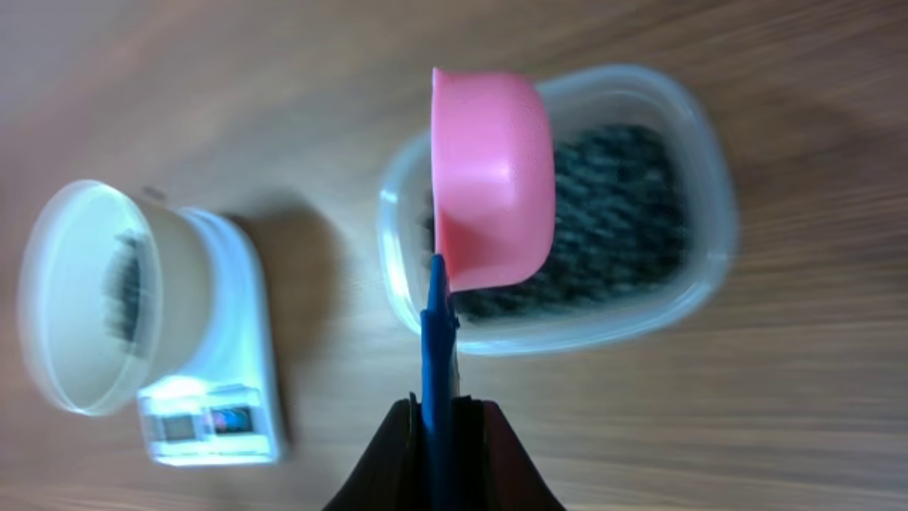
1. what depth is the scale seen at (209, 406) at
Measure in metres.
0.389 m.
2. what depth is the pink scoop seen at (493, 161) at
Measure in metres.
0.127 m.
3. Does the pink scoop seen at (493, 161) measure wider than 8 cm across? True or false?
False.
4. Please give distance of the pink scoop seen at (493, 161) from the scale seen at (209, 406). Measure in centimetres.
37.3 cm.
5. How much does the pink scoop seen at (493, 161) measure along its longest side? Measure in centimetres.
6.5 cm.
